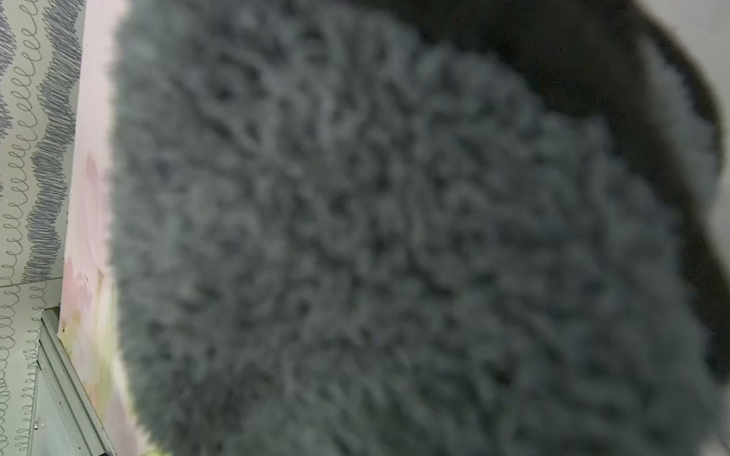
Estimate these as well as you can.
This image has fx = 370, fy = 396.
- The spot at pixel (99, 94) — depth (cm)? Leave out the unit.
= 31.7
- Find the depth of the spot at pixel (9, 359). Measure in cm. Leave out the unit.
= 44.7
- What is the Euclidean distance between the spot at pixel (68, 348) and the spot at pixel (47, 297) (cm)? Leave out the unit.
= 10.1
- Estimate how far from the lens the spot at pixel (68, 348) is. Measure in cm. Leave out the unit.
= 39.2
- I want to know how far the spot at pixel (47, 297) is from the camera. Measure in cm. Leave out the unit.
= 44.8
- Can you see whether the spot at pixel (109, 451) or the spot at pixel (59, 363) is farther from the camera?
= spot at pixel (59, 363)
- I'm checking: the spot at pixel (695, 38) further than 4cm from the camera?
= yep
